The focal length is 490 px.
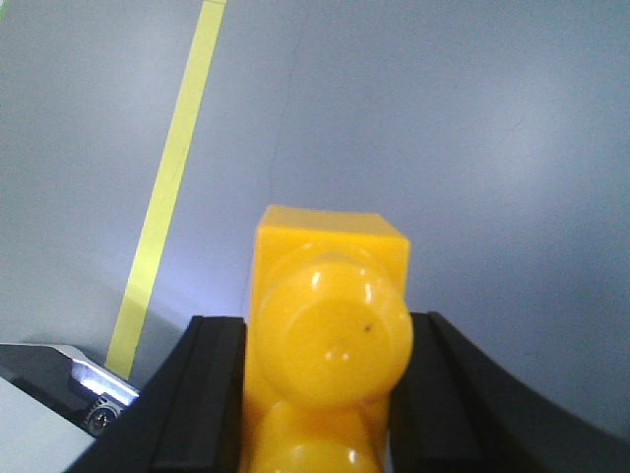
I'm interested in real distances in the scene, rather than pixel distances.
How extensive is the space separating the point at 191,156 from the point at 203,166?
3.6 cm

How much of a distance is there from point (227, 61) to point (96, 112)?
332 millimetres

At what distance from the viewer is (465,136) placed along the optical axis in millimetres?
1106

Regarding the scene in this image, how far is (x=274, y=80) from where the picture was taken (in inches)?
44.72

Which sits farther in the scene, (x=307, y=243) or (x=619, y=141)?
(x=619, y=141)

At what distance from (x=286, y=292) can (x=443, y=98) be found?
1.100 m

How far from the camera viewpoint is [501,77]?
1.110 metres

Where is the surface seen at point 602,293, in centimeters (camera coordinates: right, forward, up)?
(63.6, 108.5, -15.7)

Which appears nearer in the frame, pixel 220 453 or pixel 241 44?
pixel 220 453

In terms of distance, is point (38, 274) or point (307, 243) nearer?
point (307, 243)

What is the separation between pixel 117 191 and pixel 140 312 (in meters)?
0.286

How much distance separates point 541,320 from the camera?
1084 mm

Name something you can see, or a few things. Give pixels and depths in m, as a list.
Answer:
- yellow studded brick (329, 325): 0.090 m

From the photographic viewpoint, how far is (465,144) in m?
1.105

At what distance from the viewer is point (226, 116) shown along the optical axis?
1133 mm

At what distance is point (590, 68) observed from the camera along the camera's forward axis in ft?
3.620

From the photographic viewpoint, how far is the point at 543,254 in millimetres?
1096

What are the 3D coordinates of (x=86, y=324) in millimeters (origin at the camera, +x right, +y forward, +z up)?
(-514, 1117, -233)
